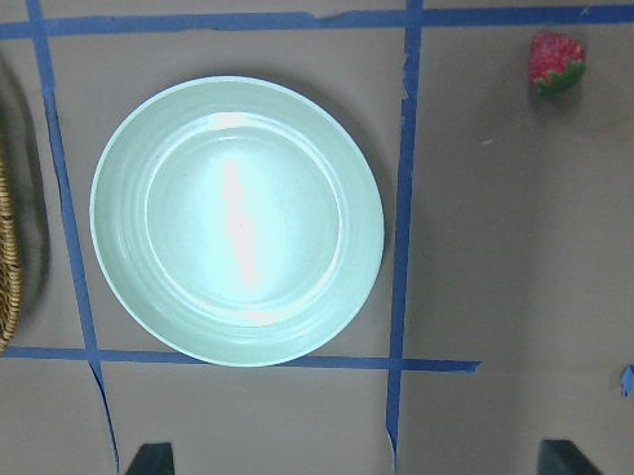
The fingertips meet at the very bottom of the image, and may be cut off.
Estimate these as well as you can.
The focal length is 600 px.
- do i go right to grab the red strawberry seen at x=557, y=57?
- Yes
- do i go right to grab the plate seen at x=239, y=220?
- No
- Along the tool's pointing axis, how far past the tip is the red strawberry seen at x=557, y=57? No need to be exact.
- About 22 cm
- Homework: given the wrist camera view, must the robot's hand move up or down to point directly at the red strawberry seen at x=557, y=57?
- Up
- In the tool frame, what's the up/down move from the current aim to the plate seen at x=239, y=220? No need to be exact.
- 4 cm up
